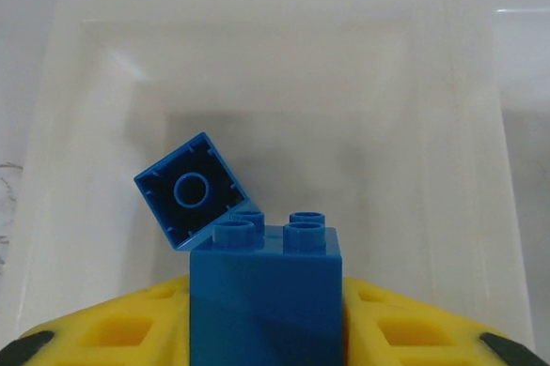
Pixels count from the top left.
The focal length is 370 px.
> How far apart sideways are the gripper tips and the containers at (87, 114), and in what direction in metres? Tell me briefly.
Estimate: 0.059 m to the left.
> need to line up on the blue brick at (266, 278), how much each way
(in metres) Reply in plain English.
0.000 m to the left and 0.019 m up to line up with the blue brick at (266, 278).
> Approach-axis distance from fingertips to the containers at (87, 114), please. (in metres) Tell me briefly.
0.043 m along the approach axis.
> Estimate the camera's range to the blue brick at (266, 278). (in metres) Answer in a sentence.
I'd say 0.073 m.
